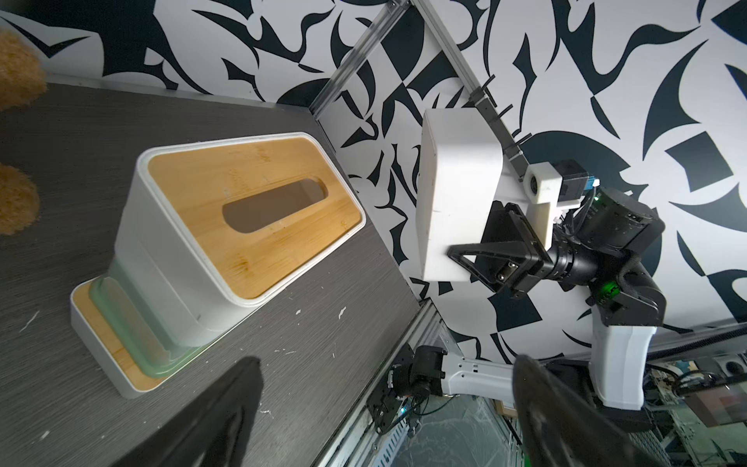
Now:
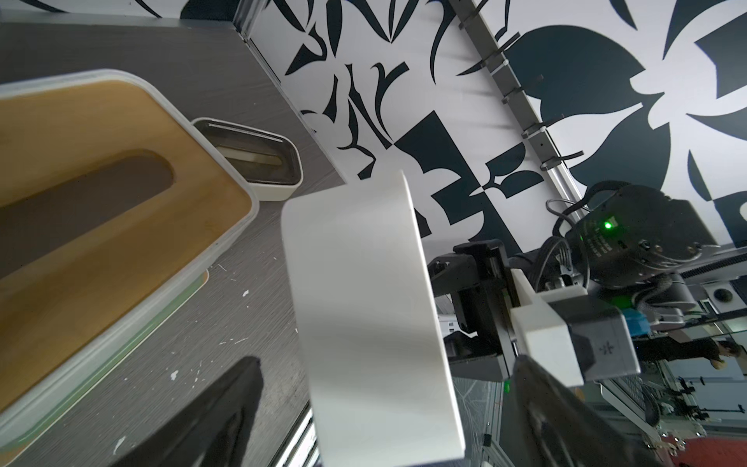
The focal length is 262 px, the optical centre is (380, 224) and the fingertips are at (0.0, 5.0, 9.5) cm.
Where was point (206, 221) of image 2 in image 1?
[341, 221]
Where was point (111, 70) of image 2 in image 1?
[302, 133]
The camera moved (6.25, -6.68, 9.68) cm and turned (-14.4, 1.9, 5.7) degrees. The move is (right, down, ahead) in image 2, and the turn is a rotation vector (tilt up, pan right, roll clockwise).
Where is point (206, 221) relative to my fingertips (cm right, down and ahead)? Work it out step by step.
Match in image 1: (341, 221)
Lens distortion: small
Without the rotation = (341, 221) rotated by (14.4, -1.9, -5.7) degrees = (327, 158)
Disparity in x = 327 − 206 = 121 px
Pixels from centre = 327 − 380 = -53 px
Depth = (focal length × move right − pixels from centre × move ahead) / disparity = (262 × 6.25 − (-53) × 9.68) / 121 = (1637.5 − (-513.04)) / 121 = 2150.54 / 121 = 17.8 cm
Right of the camera ≈ -12.0 cm
Down from the camera ≈ -0.2 cm
Offset = (right, down, depth) − fingertips = (-12.0, -0.2, 17.8) − (0.0, 5.0, 9.5) = (-12.0, -5.2, 8.3) cm
Would closing now pinch that exact spot? no
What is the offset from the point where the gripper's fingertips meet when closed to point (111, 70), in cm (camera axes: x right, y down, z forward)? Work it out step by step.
Match in image 1: (302, 133)
Lens distortion: small
Without the rotation = (302, 133) rotated by (14.4, -1.9, -5.7) degrees = (268, 59)
Disparity in x = 268 − 111 = 157 px
Pixels from centre = 268 − 380 = -112 px
Depth = (focal length × move right − pixels from centre × move ahead) / disparity = (262 × 6.25 − (-112) × 9.68) / 157 = (1637.5 − (-1084.16)) / 157 = 2721.66 / 157 = 17.3 cm
Right of the camera ≈ -17.9 cm
Down from the camera ≈ -9.6 cm
Offset = (right, down, depth) − fingertips = (-17.9, -9.6, 17.3) − (0.0, 5.0, 9.5) = (-17.9, -14.6, 7.8) cm
Would closing now pinch that exact spot? no
